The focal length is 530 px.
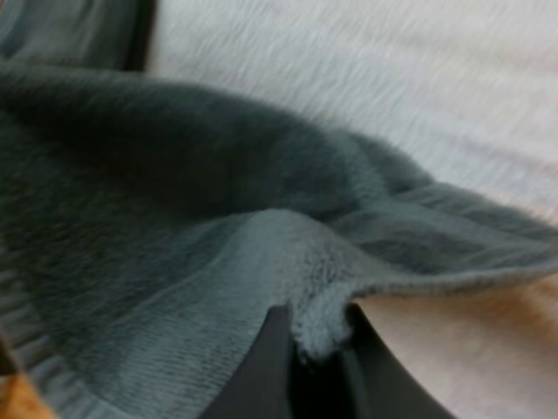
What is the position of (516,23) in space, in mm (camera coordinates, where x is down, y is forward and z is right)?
(-132, 363, 157)

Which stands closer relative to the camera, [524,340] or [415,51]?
[524,340]

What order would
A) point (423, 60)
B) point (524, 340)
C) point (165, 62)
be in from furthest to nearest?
point (165, 62) → point (423, 60) → point (524, 340)

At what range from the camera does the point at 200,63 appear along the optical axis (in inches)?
18.18

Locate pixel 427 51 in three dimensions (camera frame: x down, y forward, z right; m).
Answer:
(-0.119, 0.385, 0.102)

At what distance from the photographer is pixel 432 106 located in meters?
0.381

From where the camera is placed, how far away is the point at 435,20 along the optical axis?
385mm

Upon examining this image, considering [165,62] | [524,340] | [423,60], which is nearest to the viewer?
[524,340]

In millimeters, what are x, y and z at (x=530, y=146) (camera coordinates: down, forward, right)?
(-47, 354, 162)

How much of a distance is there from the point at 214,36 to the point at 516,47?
0.241 m

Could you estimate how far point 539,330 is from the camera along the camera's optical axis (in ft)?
1.074

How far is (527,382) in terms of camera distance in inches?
12.73

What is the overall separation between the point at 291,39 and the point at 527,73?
0.178 m

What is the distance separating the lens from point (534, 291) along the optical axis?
0.328 meters

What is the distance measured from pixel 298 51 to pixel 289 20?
2.7cm

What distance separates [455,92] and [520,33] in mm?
55

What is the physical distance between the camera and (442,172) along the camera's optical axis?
0.375 meters

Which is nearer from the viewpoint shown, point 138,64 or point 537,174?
point 537,174

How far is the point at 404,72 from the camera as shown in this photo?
39.1 centimetres

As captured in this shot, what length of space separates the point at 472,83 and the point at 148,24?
28.9 centimetres

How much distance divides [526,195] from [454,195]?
1.75 inches

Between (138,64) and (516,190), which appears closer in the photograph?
(516,190)

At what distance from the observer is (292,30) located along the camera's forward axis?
0.429m
